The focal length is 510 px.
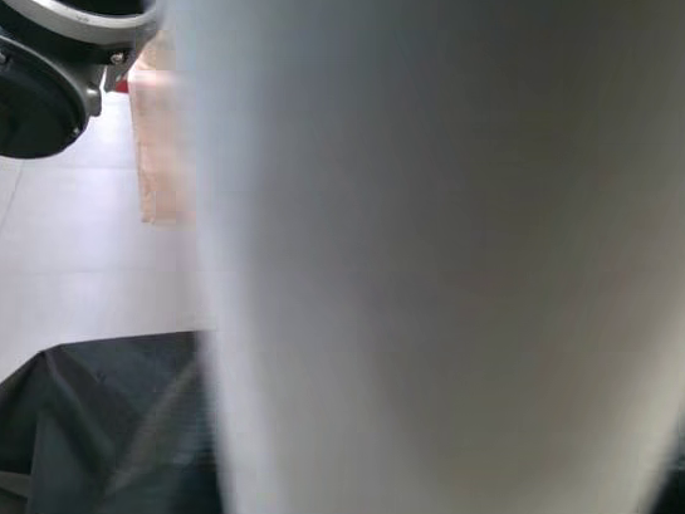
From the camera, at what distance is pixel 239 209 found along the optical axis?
0.06 m

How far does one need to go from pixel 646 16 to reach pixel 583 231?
0.02 m

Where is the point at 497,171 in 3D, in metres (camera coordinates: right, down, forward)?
(0.015, -0.008, 0.048)

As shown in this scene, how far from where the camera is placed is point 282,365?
2.47 inches

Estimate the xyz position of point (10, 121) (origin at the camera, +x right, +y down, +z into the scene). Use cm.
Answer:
(-14.7, -6.0, 22.8)

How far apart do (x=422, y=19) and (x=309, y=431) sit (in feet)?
0.16

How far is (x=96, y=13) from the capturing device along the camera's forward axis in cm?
20.8

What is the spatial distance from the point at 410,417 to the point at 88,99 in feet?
0.76

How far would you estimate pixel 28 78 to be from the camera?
0.22m

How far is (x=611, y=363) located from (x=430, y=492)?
27mm

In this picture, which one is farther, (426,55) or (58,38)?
(58,38)

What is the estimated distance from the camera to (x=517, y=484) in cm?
6.2

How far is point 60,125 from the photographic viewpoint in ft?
0.77

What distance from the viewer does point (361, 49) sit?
0.153ft

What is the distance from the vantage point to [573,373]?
55 millimetres

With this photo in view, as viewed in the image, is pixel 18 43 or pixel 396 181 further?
pixel 18 43

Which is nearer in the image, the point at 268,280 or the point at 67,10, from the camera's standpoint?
the point at 268,280

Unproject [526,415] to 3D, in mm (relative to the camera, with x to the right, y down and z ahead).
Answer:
(21, 18, 57)

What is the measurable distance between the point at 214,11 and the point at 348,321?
0.03 meters

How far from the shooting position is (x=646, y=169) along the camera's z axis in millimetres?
47

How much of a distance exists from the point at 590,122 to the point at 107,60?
0.24 m
